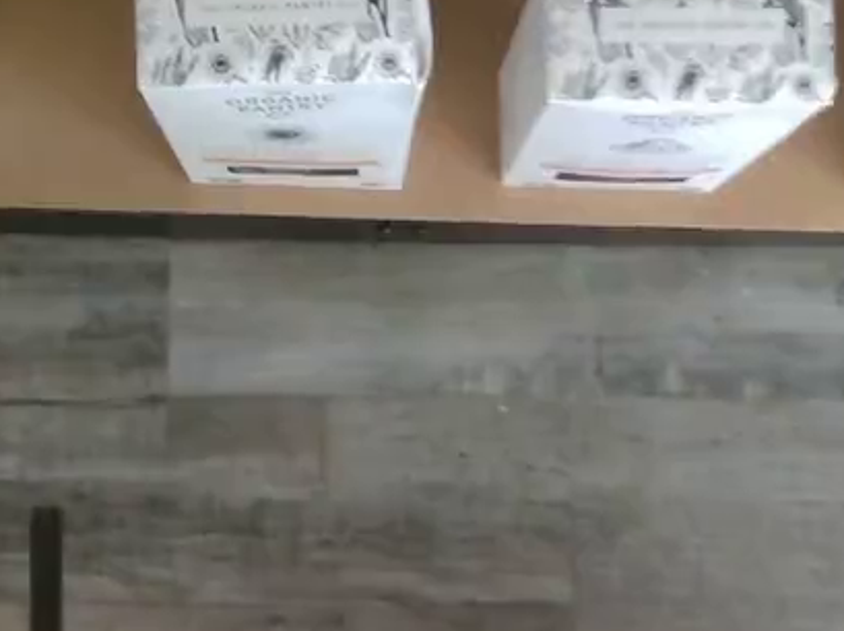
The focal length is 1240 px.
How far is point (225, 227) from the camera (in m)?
0.774
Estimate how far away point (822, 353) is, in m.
0.765
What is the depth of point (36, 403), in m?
0.763
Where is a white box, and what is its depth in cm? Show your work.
Position in the image: (281, 62)
Edges: (138, 63), (429, 69)
Size in pixels = sqrt((429 - 138)**2 + (69 - 63)**2) = 291 px
Actual size ~ 12.3 cm
Distance from the camera = focal length * actual size / size in pixels = 1240 * 12.3 / 291 = 52.4 cm
